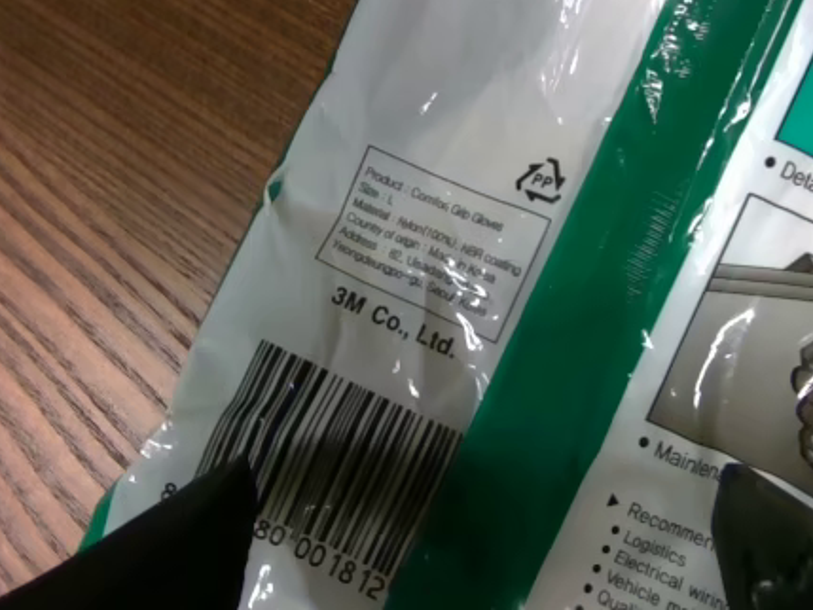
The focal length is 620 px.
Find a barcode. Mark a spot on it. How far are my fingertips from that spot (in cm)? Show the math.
Where the fingertips would meet: pixel (483, 493), depth ≈ 9.5 cm
Barcode: pixel (349, 457), depth ≈ 10.3 cm
Ahead = object depth − fingertip depth = 10.3 − 9.5 = 0.8 cm
Right of the fingertips ≈ -2.2 cm
Down from the fingertips ≈ -0.3 cm
Total distance = √(ahead² + right² + down²) = √(0.8² + (-2.2)² + (-0.3)²) = 2.4 cm
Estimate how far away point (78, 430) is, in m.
0.131
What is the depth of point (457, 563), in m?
0.101
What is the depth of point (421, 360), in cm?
10.4
